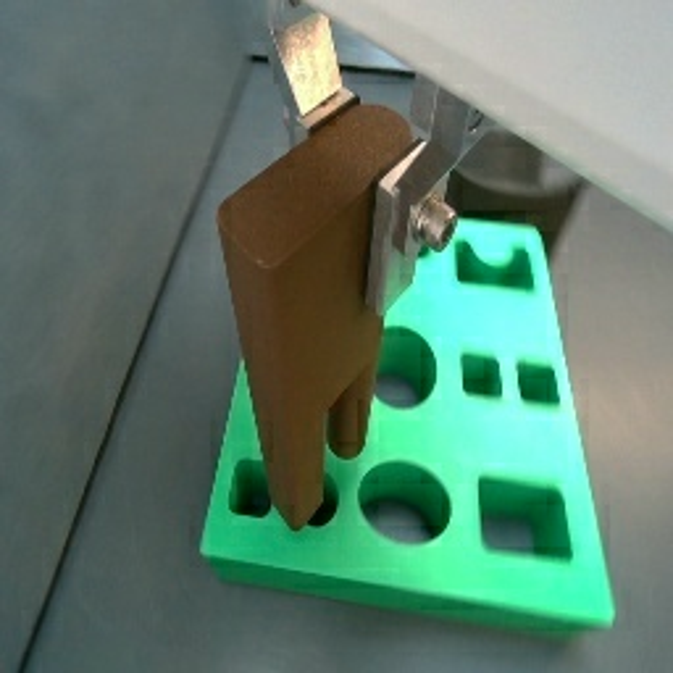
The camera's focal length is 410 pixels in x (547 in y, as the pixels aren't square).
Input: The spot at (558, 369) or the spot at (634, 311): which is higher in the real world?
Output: spot at (558, 369)
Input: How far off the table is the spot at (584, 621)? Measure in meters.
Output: 0.047
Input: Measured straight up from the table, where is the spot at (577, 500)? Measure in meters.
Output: 0.050
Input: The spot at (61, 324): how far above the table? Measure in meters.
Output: 0.052
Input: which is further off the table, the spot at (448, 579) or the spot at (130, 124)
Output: spot at (130, 124)
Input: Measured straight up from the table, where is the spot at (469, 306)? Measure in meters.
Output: 0.049
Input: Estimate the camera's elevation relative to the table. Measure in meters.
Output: 0.297
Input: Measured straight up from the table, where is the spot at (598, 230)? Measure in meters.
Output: 0.000
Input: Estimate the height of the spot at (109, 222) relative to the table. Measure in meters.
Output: 0.054
